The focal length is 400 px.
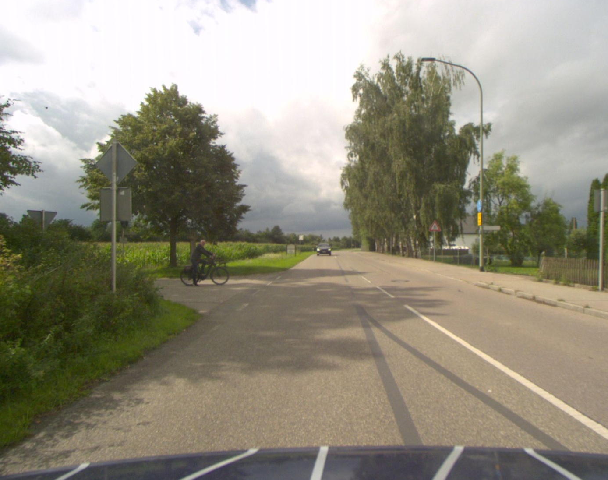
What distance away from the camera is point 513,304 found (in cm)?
1017

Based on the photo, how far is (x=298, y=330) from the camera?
791cm

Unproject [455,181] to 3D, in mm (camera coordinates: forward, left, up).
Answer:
(35682, -13909, 5329)

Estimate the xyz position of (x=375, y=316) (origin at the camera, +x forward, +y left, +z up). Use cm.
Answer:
(913, -167, -178)

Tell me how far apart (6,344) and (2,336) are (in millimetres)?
111

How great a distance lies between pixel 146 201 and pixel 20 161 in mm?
9622

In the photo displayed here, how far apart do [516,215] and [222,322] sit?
27637 millimetres

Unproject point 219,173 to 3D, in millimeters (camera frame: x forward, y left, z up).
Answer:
(22965, 4712, 3771)

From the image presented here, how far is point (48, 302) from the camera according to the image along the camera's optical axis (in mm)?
5243

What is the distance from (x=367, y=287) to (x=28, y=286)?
11.8 m

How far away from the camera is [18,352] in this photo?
15.3ft

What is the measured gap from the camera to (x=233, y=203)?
2202 cm

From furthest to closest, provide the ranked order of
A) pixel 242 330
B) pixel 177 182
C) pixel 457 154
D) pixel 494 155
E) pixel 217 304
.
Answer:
1. pixel 457 154
2. pixel 494 155
3. pixel 177 182
4. pixel 217 304
5. pixel 242 330

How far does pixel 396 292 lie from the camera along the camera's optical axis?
44.2 feet

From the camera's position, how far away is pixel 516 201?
91.4 feet

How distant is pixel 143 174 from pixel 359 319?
15126mm

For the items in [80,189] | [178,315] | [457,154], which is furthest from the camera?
[457,154]

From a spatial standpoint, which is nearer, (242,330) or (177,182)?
(242,330)

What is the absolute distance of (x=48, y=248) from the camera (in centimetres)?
1024

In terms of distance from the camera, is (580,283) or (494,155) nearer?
(580,283)

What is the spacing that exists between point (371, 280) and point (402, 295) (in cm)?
543

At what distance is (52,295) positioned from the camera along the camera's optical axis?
210 inches

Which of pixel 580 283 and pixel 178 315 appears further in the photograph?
pixel 580 283
